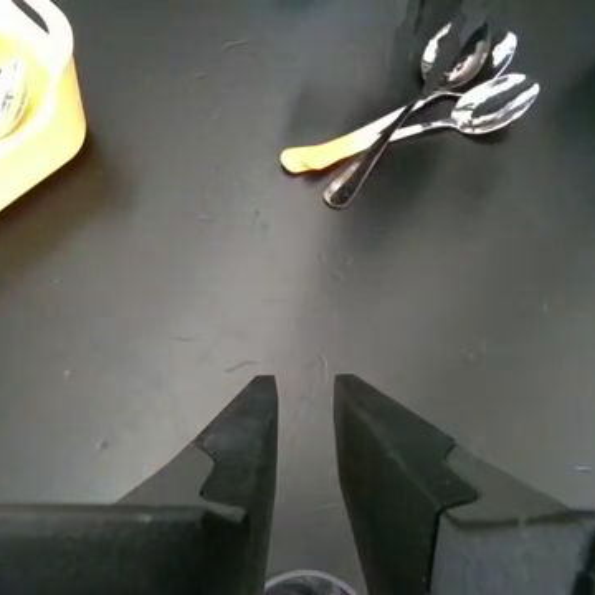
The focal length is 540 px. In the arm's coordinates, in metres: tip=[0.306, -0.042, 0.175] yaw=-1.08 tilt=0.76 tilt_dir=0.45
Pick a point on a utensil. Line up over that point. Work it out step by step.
Utensil: pixel (308, 157)
Spot straight below the gripper: (263, 478)
Gap right in the picture ≈ 0.029 m
Gap up in the picture ≈ 0.190 m
Picture right, in the arm's axes = (cos(yaw), sin(yaw)) = (cos(-1.08), sin(-1.08)) = (0.471, -0.882)
Picture up, in the arm's axes = (-sin(yaw), cos(yaw)) = (0.882, 0.471)
Move = gap right × picture right + gap up × picture up = 0.029 × (0.471, -0.882) + 0.190 × (0.882, 0.471) = (0.181, 0.064) m
New position = tip + move = (0.306, -0.042) + (0.181, 0.064) = (0.487, 0.022) m
Distance to move = √(0.181² + 0.064²) = 0.192 m
Already lined up (within 0.02 m)? 0.192 ≥ 0.02, so no
